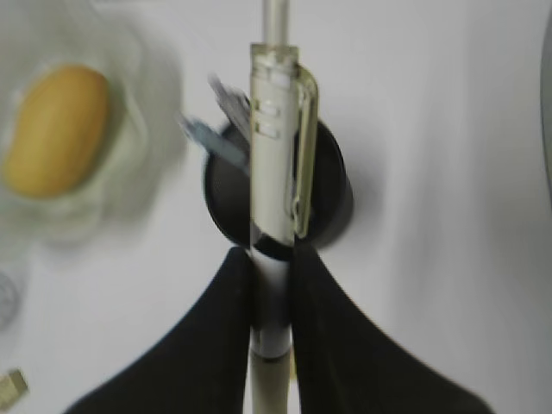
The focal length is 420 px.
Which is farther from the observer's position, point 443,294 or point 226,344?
point 443,294

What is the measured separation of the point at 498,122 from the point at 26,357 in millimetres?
423

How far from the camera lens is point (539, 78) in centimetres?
29.6

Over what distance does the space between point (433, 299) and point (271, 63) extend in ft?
0.84

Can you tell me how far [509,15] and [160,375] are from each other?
338 mm

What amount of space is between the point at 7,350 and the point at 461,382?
37.0cm

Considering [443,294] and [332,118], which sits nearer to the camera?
[443,294]

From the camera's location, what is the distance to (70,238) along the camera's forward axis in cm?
36.8

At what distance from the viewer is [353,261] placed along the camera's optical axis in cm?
31.2

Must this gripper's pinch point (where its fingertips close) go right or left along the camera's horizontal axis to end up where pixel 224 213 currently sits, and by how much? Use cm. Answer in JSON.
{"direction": "left", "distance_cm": 3.0}

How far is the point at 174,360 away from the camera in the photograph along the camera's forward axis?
0.227ft

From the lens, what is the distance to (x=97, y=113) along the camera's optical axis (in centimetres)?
35.6

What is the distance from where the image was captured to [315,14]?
0.34 metres

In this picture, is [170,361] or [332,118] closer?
[170,361]

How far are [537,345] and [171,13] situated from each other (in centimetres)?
37.8

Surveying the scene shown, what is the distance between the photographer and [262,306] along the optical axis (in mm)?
111

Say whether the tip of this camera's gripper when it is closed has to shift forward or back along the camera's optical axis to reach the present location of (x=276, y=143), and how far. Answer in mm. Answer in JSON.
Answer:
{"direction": "back", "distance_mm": 27}

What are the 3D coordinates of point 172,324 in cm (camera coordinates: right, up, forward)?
(-8.4, -10.6, 33.9)

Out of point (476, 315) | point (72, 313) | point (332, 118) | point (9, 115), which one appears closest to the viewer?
point (476, 315)

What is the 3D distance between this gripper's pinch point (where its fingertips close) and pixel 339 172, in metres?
0.12

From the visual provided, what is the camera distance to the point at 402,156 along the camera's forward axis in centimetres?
31.2

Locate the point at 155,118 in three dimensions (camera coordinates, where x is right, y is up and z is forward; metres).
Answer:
(-0.104, 0.062, 0.361)

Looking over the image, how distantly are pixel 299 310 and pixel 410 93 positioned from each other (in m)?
0.26

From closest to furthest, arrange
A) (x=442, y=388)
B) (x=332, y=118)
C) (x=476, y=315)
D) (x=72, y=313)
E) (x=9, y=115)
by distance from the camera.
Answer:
(x=442, y=388) → (x=476, y=315) → (x=332, y=118) → (x=72, y=313) → (x=9, y=115)

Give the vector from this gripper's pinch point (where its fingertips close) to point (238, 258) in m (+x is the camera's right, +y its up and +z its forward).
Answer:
(-0.009, 0.008, -0.013)

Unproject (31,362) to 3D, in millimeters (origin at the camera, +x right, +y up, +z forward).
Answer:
(-211, -147, 365)

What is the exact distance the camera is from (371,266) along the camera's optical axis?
12.18 inches
